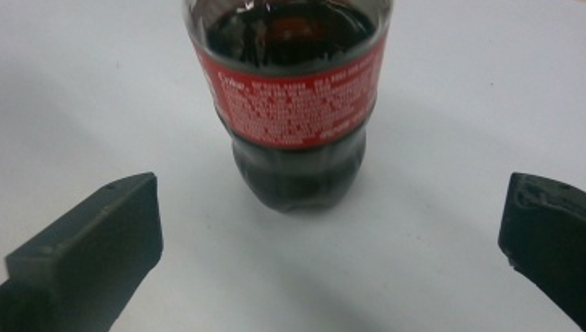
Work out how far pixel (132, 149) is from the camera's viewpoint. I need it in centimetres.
20.5 centimetres.
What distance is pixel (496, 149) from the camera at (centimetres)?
18.7 centimetres.
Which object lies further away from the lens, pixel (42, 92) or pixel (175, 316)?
Pixel (42, 92).
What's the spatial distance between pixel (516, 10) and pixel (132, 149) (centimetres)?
28.0 centimetres.
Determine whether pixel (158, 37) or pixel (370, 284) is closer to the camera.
Pixel (370, 284).
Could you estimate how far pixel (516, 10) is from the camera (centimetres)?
24.9 centimetres.
